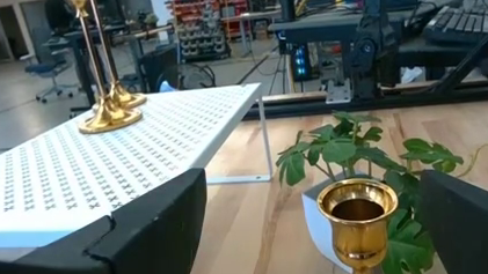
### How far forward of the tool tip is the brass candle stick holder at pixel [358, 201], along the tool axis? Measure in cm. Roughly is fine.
4

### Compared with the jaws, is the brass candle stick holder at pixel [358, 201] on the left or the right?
right

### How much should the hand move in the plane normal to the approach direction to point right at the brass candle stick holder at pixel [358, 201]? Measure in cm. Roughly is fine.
2 to the right, 3 down

